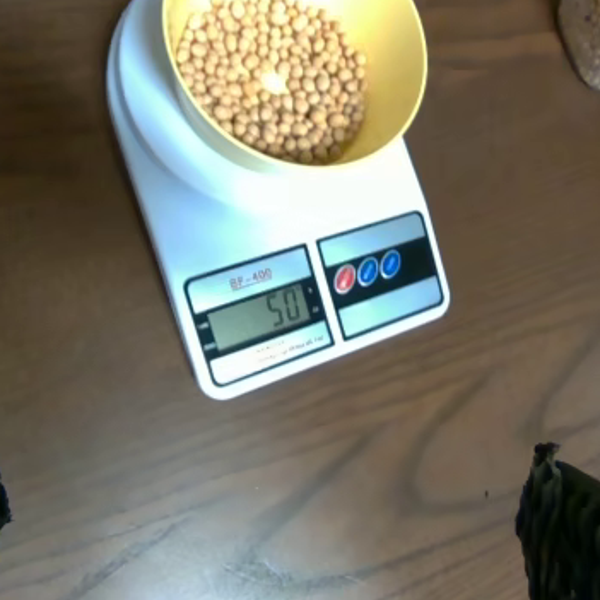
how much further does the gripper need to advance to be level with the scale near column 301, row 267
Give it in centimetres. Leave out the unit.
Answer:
19.3
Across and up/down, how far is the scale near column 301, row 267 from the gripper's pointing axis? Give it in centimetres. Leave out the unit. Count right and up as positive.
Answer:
(+1.8, -4.0)
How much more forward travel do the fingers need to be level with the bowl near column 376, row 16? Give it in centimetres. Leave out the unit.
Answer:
23.0
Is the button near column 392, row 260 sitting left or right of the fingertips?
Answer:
right
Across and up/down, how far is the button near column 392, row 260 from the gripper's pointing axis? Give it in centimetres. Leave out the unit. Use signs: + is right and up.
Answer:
(+6.9, -4.4)
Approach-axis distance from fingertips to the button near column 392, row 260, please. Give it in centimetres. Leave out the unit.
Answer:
21.1
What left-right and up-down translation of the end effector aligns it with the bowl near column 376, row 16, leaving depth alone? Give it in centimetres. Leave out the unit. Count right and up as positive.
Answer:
(+5.4, +7.6)
